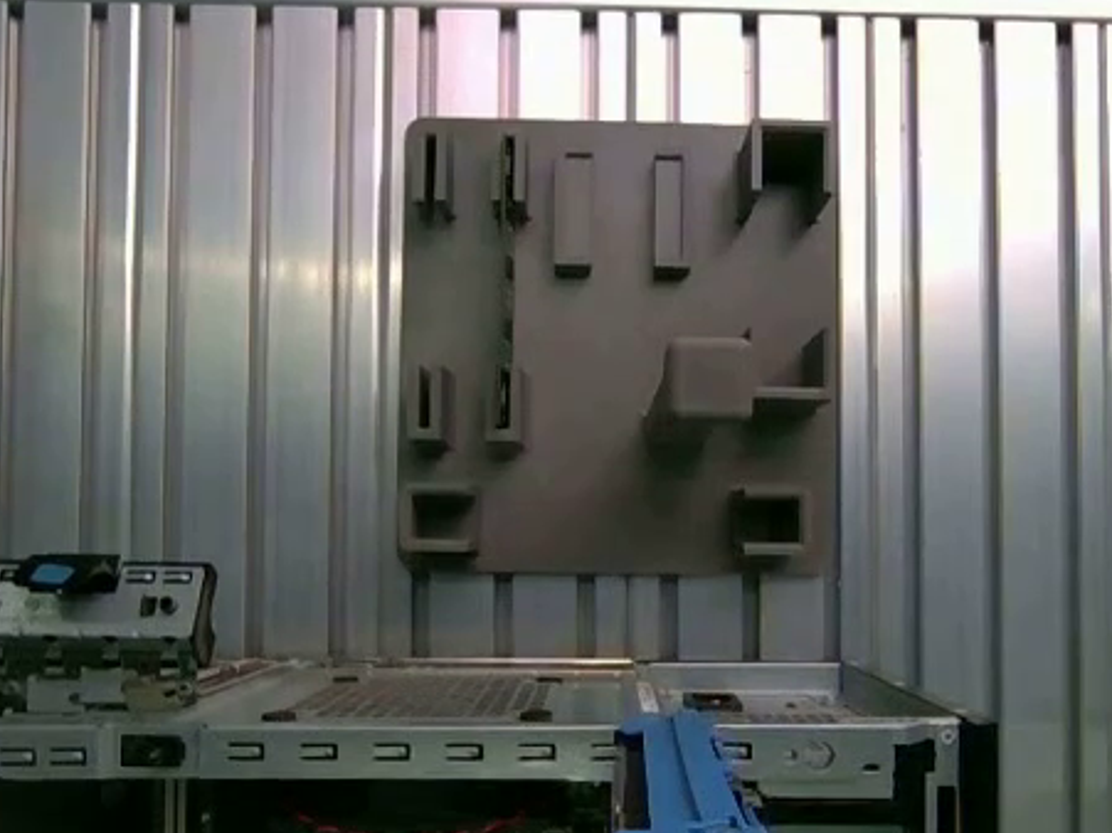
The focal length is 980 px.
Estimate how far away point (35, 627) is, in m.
0.329
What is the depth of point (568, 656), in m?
0.465
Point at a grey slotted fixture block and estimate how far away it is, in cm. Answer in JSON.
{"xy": [629, 269], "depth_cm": 46.4}
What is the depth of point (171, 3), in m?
0.468
